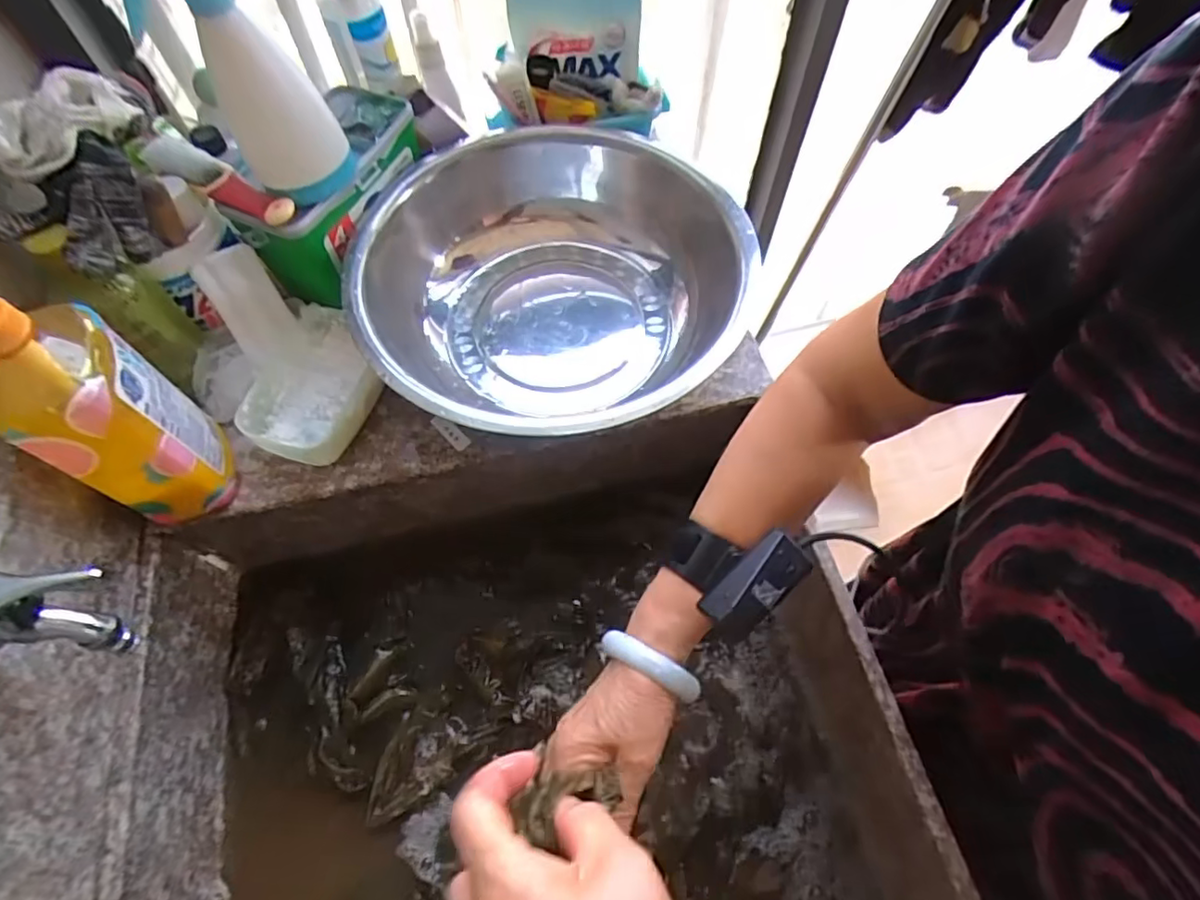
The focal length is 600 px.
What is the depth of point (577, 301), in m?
0.523
